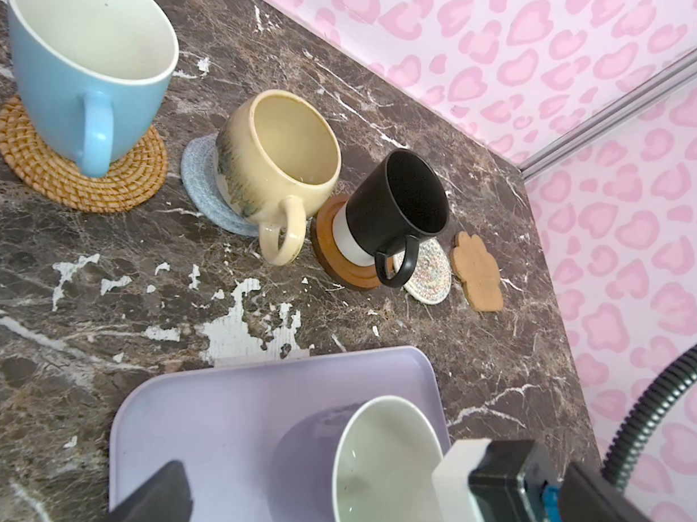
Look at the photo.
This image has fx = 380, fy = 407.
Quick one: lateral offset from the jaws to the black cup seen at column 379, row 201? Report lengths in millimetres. right 12 mm
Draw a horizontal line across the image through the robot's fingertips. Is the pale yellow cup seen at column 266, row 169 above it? yes
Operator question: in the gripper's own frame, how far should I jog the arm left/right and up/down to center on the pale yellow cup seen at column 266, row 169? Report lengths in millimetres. left 75 mm; up 20 mm
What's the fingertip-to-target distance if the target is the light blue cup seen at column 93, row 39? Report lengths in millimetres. roughly 324 mm
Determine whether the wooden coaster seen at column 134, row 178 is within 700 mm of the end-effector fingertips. yes
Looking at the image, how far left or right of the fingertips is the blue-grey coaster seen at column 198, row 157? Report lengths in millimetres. left 154 mm
